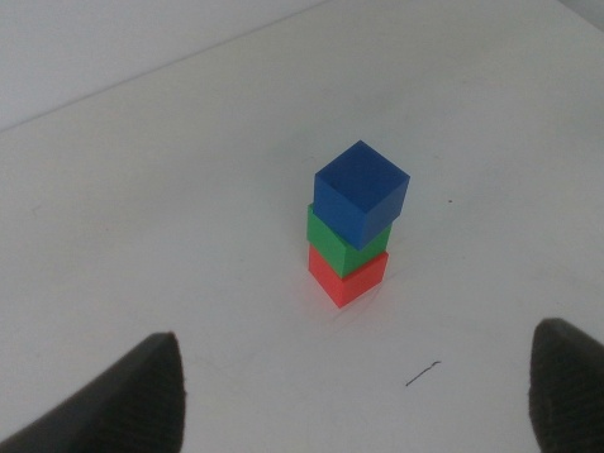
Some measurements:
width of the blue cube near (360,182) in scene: 69 millimeters.
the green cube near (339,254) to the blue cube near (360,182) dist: 70 millimeters.
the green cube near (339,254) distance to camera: 459 millimeters.
